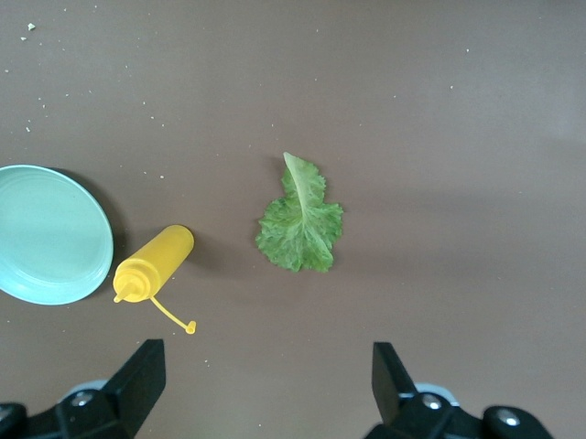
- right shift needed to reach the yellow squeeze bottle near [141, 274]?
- Nope.
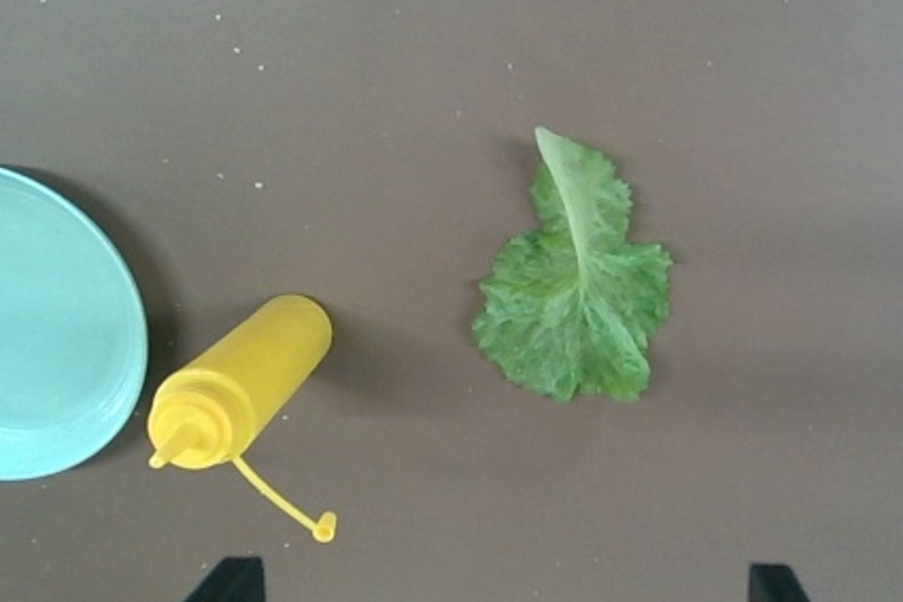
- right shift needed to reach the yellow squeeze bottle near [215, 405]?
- Nope.
